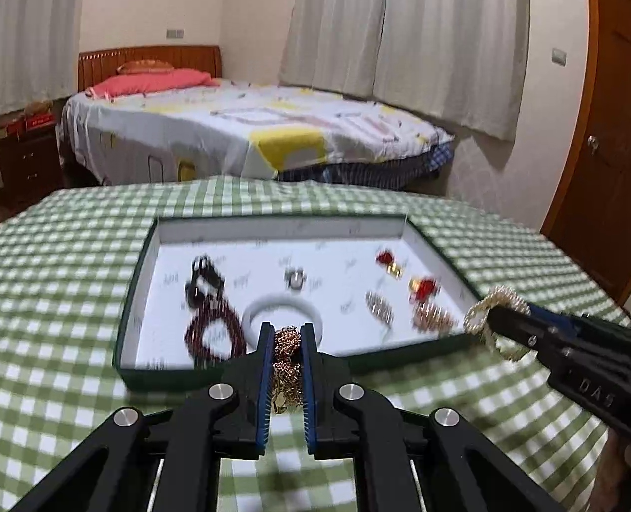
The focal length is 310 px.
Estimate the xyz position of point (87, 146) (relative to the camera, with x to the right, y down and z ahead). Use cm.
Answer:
(-118.4, -58.6, 121.3)

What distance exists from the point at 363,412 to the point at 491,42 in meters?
1.853

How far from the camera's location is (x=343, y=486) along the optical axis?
0.508 ft

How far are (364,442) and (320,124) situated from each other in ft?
2.849

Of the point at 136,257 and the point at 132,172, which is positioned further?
the point at 132,172

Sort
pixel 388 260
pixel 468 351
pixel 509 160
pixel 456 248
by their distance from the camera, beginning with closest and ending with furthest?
pixel 468 351, pixel 388 260, pixel 456 248, pixel 509 160

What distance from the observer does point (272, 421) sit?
7.47 inches

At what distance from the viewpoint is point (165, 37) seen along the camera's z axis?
6.322 feet

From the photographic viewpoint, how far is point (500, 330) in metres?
0.163

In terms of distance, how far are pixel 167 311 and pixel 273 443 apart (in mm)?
153

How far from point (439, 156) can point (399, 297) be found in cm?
138.6

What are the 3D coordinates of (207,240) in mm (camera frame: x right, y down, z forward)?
(-130, -19, 356)

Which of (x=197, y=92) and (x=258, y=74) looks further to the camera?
(x=258, y=74)

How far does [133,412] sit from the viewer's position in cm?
5.9

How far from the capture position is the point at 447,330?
283 mm

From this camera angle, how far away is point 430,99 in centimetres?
149.9

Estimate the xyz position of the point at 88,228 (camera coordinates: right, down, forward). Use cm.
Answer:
(-31.6, -3.9, 34.4)

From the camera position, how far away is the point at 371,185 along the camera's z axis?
3.418 ft

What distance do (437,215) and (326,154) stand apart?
337 millimetres

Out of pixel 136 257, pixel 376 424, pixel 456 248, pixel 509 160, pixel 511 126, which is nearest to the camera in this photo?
pixel 376 424

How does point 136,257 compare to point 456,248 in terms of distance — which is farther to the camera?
point 456,248

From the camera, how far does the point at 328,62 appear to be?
176.9cm

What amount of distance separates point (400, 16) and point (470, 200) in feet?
3.955
